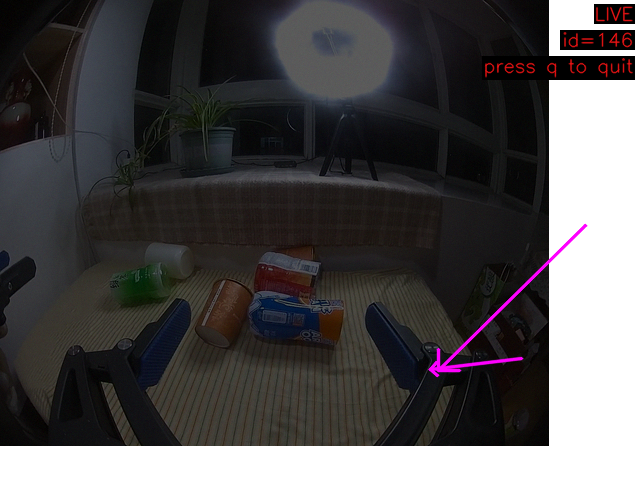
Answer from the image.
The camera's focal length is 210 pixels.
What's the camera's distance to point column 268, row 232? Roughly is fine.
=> Roughly 42 cm.
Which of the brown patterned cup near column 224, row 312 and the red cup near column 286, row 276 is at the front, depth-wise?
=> The brown patterned cup.
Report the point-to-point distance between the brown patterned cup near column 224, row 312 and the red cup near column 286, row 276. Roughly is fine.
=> Roughly 11 cm.
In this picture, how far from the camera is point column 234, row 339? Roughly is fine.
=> Roughly 28 cm.
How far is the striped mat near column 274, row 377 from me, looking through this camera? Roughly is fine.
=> Roughly 22 cm.
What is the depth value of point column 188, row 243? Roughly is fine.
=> Roughly 44 cm.
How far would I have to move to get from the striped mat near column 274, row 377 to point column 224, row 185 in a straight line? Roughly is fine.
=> Roughly 33 cm.
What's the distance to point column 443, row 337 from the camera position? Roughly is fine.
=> Roughly 24 cm.
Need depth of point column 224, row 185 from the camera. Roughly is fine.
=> Roughly 39 cm.
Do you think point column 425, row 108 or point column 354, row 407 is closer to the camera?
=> Point column 354, row 407.
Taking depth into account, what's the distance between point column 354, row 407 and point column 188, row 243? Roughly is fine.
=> Roughly 43 cm.
